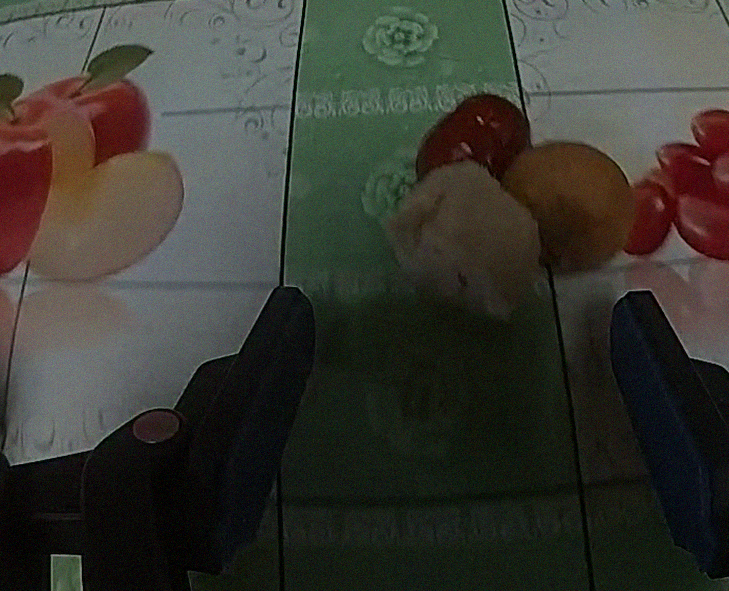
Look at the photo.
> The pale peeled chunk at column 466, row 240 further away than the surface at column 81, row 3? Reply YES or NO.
NO
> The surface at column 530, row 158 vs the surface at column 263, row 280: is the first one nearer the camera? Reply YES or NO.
YES
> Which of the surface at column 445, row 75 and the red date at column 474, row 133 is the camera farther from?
the surface at column 445, row 75
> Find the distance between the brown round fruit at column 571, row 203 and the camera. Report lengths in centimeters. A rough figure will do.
12 cm
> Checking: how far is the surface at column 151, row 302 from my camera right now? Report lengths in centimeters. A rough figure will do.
14 cm
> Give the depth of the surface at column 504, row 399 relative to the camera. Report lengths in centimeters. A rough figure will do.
13 cm
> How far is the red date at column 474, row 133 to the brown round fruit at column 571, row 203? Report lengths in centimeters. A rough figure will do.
3 cm
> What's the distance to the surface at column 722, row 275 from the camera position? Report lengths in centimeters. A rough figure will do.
13 cm
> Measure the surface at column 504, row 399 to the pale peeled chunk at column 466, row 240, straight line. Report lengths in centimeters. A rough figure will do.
4 cm
